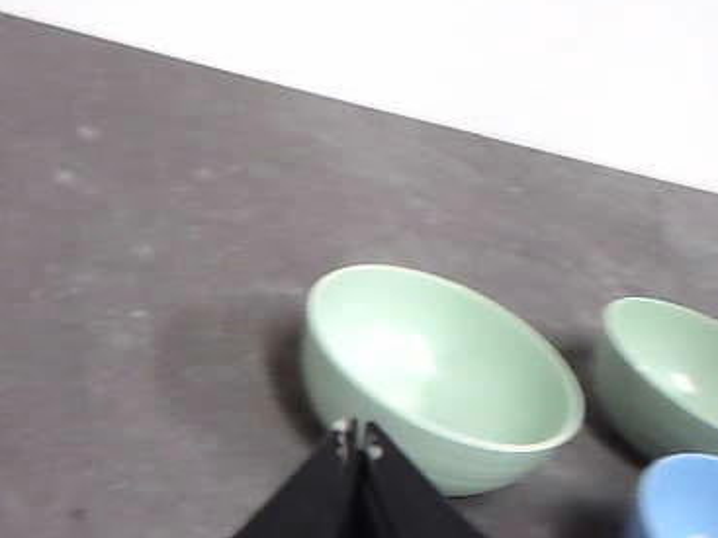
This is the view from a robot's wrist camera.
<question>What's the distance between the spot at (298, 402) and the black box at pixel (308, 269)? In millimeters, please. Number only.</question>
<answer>can't see any black box</answer>
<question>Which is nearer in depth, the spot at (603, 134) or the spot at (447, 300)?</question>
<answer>spot at (447, 300)</answer>
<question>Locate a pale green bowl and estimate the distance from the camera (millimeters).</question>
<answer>(443, 374), 470 mm</answer>
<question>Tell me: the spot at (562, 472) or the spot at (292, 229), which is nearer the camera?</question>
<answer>spot at (562, 472)</answer>
